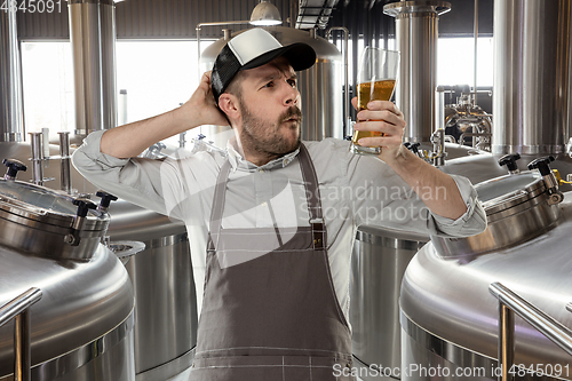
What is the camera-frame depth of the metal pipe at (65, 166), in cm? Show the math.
Edges: (63, 131), (66, 192)
True size across the line of sight ≈ 31.2 cm
Apparent size = sqrt((66 - 63)^2 + (192 - 131)^2) = 61 px
Focal length ≈ 550 px
Depth = focal length * true size / apparent size = 550 * 31.2 / 61 = 281.3 cm
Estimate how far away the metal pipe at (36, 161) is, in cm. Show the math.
Edges: (35, 132), (39, 184)
True size across the line of sight ≈ 25.4 cm
Apparent size = sqrt((39 - 35)^2 + (184 - 132)^2) = 52 px
Depth = focal length * true size / apparent size = 550 * 25.4 / 52 = 268.7 cm
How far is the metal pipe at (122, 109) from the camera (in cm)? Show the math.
Edges: (122, 89), (122, 124)
True size across the line of sight ≈ 35.3 cm
Apparent size = 124 - 89 = 35 px
Depth = focal length * true size / apparent size = 550 * 35.3 / 35 = 554.7 cm
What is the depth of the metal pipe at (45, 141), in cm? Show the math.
Edges: (45, 127), (46, 158)
True size across the line of sight ≈ 17.8 cm
Apparent size = sqrt((46 - 45)^2 + (158 - 127)^2) = 31 px
Depth = focal length * true size / apparent size = 550 * 17.8 / 31 = 315.8 cm
